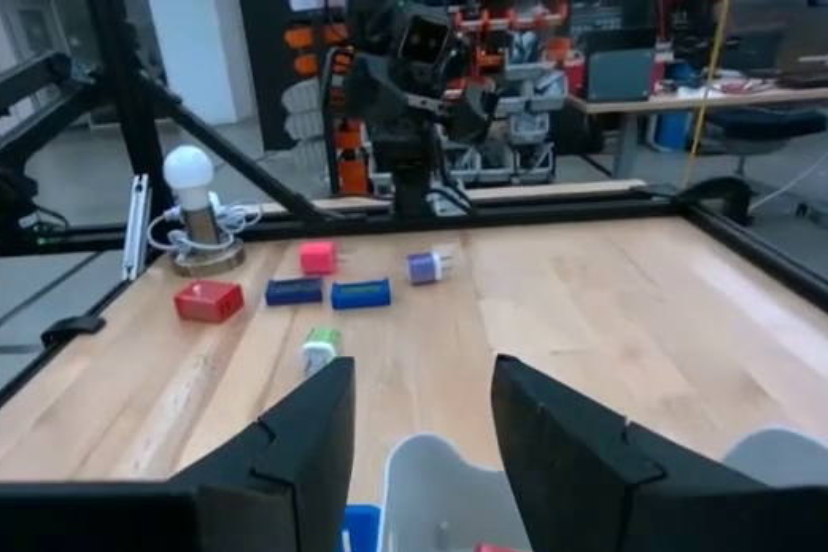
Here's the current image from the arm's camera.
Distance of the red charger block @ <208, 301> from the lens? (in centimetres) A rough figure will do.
The red charger block @ <208, 301> sits about 52 cm away.
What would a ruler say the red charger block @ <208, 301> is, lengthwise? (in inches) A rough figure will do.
I'd put the red charger block @ <208, 301> at 3 in.
